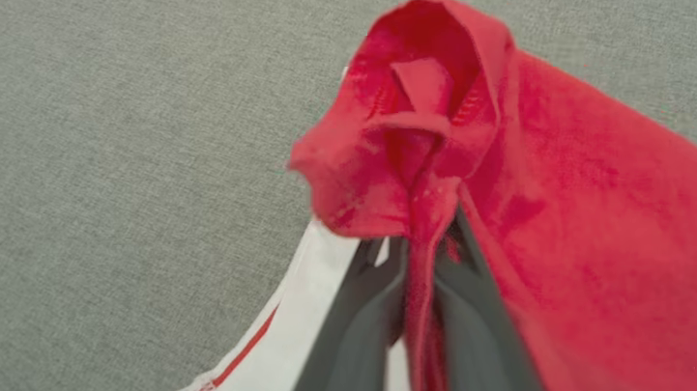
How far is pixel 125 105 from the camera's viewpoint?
0.264 metres

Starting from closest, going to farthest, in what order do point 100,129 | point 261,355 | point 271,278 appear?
point 261,355 → point 271,278 → point 100,129

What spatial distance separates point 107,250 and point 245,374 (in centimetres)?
9.4

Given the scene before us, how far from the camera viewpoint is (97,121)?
0.263 m

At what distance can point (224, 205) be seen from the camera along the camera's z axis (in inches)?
8.79

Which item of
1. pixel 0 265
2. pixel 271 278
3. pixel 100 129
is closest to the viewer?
pixel 271 278

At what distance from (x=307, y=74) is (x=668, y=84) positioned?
0.583 ft

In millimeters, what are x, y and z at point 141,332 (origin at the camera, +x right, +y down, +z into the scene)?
(-85, 57, 209)

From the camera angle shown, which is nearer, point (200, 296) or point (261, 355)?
point (261, 355)

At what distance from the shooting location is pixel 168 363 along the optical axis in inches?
7.92

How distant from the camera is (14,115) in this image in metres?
0.279

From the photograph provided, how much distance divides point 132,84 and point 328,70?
110 millimetres

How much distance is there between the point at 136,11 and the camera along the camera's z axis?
0.299m

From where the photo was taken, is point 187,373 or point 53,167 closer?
point 187,373

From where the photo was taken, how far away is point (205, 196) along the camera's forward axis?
0.745 feet

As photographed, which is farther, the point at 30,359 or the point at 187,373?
the point at 30,359

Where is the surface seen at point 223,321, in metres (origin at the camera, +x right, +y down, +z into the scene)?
(-0.050, 0.051, 0.202)

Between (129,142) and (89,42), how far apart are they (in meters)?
0.089

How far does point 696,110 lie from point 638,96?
0.084 feet

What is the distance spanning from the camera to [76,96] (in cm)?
27.5

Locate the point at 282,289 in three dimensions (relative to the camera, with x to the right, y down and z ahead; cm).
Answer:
(-2.6, 3.8, 19.8)

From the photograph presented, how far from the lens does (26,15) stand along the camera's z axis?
0.321 m

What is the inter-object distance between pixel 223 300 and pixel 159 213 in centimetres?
5.5
